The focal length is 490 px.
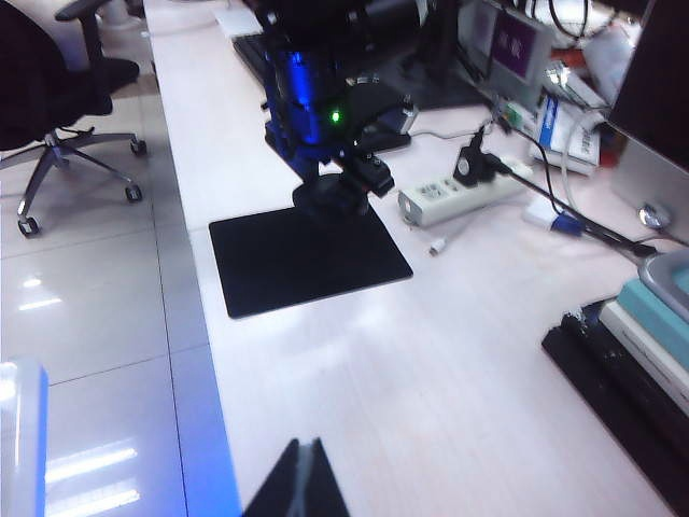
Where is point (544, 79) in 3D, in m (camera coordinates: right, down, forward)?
(0.325, -0.298, 0.826)

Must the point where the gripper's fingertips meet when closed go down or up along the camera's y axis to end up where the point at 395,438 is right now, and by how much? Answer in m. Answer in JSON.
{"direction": "down", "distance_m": 0.123}

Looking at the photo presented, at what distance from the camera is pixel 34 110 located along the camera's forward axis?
1487 mm

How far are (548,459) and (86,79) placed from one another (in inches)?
68.81

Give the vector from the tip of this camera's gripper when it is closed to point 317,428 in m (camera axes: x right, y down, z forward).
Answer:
(-0.021, 0.116, 0.342)

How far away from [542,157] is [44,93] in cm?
147.5

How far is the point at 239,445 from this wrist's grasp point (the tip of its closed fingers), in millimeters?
362

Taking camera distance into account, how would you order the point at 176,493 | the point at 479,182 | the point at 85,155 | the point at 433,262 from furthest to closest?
the point at 85,155 > the point at 176,493 > the point at 479,182 > the point at 433,262

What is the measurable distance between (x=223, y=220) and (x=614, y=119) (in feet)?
1.55

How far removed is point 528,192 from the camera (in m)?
0.72

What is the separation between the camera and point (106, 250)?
171.0 cm

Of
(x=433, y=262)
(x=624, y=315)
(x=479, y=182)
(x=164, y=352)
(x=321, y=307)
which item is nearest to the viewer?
(x=624, y=315)

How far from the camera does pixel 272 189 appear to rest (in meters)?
0.72

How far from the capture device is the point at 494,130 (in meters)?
0.86

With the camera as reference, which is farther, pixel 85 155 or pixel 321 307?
pixel 85 155

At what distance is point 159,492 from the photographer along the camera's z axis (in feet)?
3.61

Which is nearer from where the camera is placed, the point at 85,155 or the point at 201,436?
the point at 201,436

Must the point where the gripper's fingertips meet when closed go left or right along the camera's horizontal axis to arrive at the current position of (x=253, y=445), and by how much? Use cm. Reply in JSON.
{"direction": "left", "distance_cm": 7.5}

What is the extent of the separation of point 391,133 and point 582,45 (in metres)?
0.39

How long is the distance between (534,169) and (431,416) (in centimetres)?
47.1

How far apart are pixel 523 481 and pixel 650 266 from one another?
22.6 centimetres

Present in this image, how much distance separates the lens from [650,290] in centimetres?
43.6

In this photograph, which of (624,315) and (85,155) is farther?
(85,155)

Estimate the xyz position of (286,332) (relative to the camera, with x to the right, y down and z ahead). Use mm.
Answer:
(-68, 80, 518)

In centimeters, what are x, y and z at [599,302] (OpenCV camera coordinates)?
(24.8, 4.5, 49.1)

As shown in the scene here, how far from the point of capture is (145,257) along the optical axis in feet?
5.52

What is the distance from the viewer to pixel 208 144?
0.81 metres
